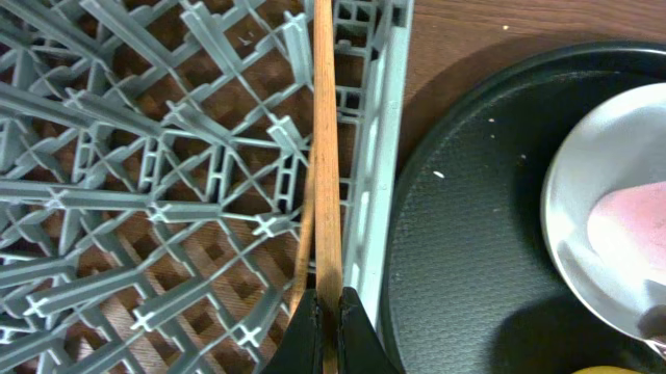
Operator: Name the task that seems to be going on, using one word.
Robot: Sorting
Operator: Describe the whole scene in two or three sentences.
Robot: A gray plastic rack with a diamond lattice sits on a brown wood-look surface, with a thin wooden stick held above it by a black gripper and another stick lower down behind it. To the right is a dark, rounded tray holding a white dish with something pink in it. Part of a yellow object shows at the bottom edge.
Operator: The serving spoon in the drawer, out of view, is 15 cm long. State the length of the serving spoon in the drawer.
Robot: The serving spoon is 15 cm long.
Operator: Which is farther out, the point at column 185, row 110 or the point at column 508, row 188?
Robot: Of the point at column 185, row 110 and the point at column 508, row 188, the one sitting further away is the point at column 508, row 188.
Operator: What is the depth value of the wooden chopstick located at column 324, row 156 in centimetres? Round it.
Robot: Seen from the camera, the wooden chopstick located at column 324, row 156 lies at a depth of 9 cm.
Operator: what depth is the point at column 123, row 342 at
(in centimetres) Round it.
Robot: The camera is separated from the point at column 123, row 342 by 24 cm.
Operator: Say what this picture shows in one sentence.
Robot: A black gripper holds a thin wooden stick, likely a chopstick, over a gray lattice rack, next to a black tray with a white dish on it.
